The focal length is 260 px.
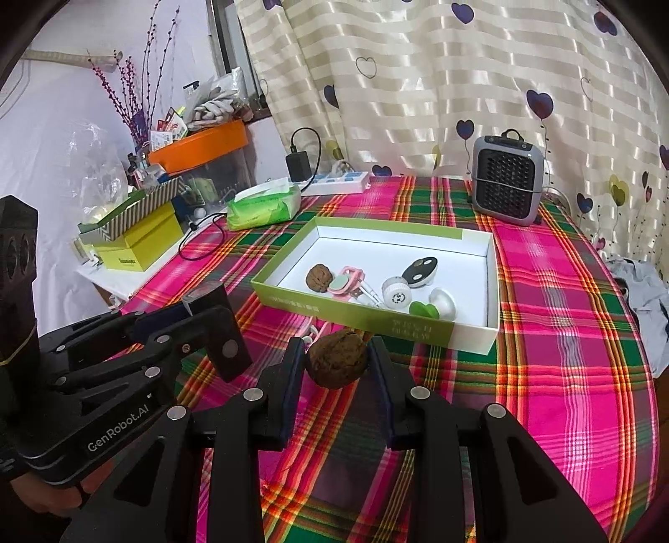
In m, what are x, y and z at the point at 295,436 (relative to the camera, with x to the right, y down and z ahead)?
(-0.028, 0.117, 0.166)

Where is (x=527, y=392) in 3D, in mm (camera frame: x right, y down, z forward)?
(155, 90, 148)

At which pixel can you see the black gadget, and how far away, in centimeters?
(211, 300), 14.9 centimeters

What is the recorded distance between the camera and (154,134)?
1.560 feet

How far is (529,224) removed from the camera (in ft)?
1.02

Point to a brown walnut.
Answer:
[337, 361]

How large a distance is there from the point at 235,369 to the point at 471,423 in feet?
0.47

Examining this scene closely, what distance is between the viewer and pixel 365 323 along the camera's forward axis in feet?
0.73

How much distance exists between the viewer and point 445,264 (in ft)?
0.93

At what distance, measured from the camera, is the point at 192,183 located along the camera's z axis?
55.8 cm

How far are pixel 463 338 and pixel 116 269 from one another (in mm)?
734

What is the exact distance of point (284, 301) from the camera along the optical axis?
0.26 m

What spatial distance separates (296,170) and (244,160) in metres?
0.21

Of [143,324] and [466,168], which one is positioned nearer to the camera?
[143,324]

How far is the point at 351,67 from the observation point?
385mm

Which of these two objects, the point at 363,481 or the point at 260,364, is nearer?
the point at 363,481

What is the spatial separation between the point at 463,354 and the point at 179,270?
17.52 inches

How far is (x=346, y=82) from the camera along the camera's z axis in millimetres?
415

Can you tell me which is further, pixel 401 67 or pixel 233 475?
pixel 401 67
